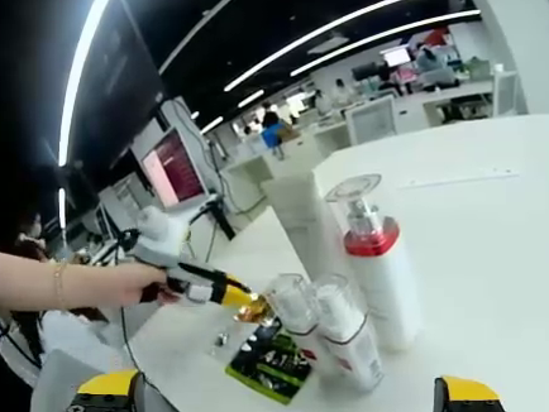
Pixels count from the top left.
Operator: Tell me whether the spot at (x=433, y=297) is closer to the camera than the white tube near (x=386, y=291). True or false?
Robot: false
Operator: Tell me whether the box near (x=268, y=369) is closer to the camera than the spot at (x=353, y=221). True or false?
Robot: false
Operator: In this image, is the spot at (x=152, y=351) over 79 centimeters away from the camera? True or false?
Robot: false
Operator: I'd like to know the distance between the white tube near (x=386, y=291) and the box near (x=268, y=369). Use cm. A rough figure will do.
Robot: 17 centimeters
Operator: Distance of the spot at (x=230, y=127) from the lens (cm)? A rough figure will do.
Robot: 528 centimeters
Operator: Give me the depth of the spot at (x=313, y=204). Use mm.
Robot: 198 millimeters
